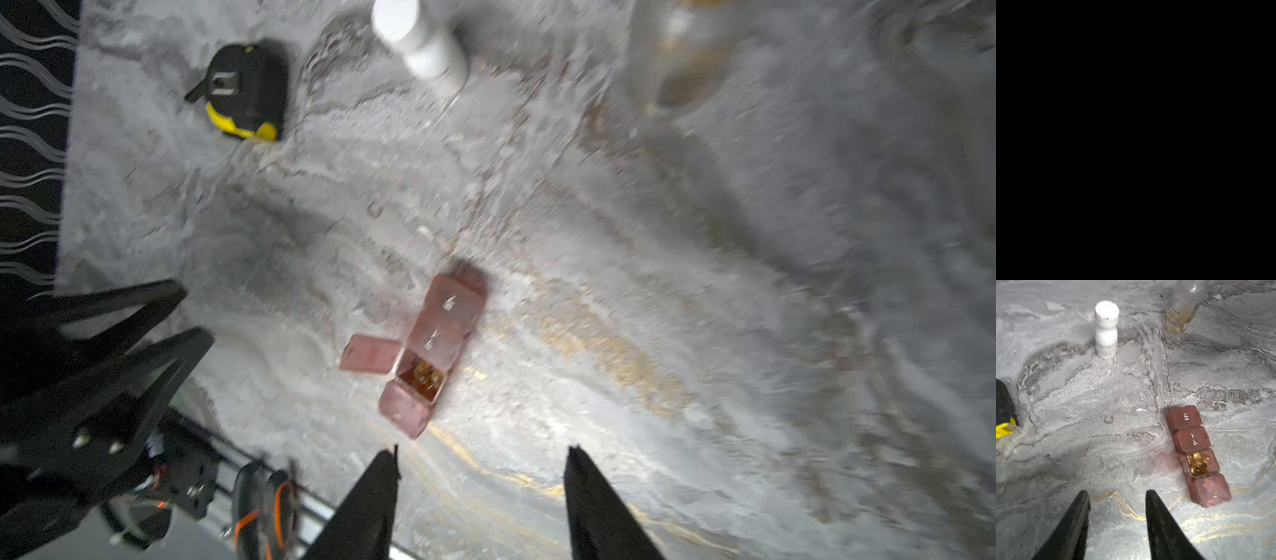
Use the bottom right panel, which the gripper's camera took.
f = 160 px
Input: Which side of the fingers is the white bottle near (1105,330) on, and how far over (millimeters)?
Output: That's 13 millimeters left.
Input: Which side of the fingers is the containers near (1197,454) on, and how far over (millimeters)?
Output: That's 101 millimeters right.
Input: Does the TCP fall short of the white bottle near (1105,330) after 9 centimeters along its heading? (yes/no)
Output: Yes.
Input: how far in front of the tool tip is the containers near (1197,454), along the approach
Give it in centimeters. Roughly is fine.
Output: 9 centimeters along the approach axis.
